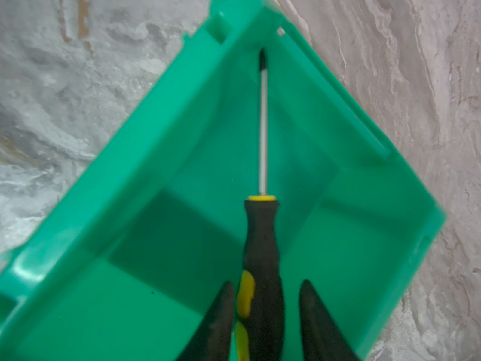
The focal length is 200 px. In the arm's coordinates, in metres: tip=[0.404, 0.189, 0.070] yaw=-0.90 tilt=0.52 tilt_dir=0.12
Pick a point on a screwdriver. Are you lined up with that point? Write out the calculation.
Screwdriver: at (258, 328)
Spot straight below the gripper: (243, 248)
Error right in the image ≈ -0.007 m (as if seen from straight overhead; perspective puts the point's pixel right of the landing spot)
Error up in the image ≈ -0.002 m
Image right, in the arm's axes = (cos(yaw), sin(yaw)) = (cos(-0.90), sin(-0.90)) = (0.622, -0.783)
Image up, in the arm's axes = (-sin(yaw), cos(yaw)) = (0.783, 0.622)
Move = error right * image right + error up * image up = -0.007 * (0.622, -0.783) + (-0.002) * (0.783, 0.622) = (-0.006, 0.004) m
Target = tip + move = (0.404, 0.189) + (-0.006, 0.004) = (0.398, 0.193) m
Length of the move = sqrt((-0.006)^2 + 0.004^2) = 0.007 m
Lined up (within 0.02 m)? 0.007 < 0.02, so yes
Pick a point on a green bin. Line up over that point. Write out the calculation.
Green bin: at (108, 286)
Spot straight below the gripper: (243, 248)
Error right in the image ≈ -0.083 m
Error up in the image ≈ -0.013 m
Image right, in the arm's axes = (cos(yaw), sin(yaw)) = (cos(-0.90), sin(-0.90)) = (0.622, -0.783)
Image up, in the arm's axes = (-sin(yaw), cos(yaw)) = (0.783, 0.622)
Move = error right * image right + error up * image up = -0.083 * (0.622, -0.783) + (-0.013) * (0.783, 0.622) = (-0.062, 0.057) m
Target = tip + move = (0.404, 0.189) + (-0.062, 0.057) = (0.342, 0.246) m
Length of the move = sqrt((-0.062)^2 + 0.057^2) = 0.084 m
Lined up to begin with (within 0.02 m)? 0.084 >= 0.02, so no
